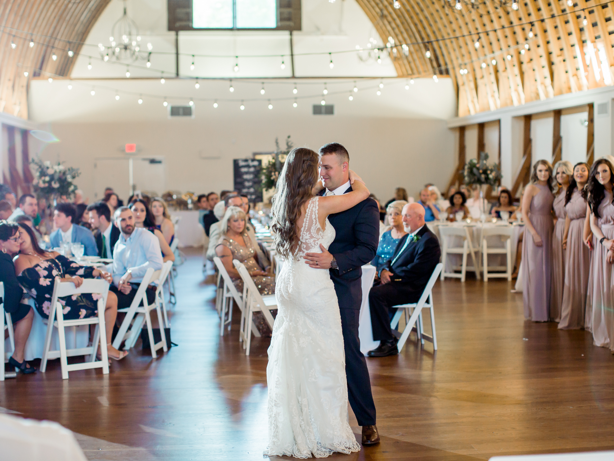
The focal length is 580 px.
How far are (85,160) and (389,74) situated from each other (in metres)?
8.75

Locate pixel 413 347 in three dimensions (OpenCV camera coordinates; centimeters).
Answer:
(97, 106, 531)

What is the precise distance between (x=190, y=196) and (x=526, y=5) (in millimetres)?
9064

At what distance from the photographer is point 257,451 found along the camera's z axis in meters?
3.15

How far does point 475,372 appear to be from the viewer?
14.6 ft

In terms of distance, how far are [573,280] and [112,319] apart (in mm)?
4435

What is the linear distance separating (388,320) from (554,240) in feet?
7.41

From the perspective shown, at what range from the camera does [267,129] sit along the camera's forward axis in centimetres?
1609

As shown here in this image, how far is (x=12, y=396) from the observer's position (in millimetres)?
4104

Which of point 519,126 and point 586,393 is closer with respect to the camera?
point 586,393

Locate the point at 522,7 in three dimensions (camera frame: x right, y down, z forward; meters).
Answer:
(4.31, -4.45, 11.58)

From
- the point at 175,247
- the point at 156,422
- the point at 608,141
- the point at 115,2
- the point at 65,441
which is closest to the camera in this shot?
the point at 65,441

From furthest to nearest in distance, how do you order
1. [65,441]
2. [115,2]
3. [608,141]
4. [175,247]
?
1. [115,2]
2. [608,141]
3. [175,247]
4. [65,441]

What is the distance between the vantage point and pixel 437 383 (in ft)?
13.9

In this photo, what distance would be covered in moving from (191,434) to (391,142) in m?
13.8

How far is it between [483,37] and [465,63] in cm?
125

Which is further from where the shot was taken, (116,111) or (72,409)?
(116,111)

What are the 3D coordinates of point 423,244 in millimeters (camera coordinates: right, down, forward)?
(1023, 121, 5110)

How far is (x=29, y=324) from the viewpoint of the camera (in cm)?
477

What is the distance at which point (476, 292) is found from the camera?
7.97 m

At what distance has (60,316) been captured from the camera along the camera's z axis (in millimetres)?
4569

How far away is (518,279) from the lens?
25.8ft

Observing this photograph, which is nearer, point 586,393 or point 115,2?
point 586,393
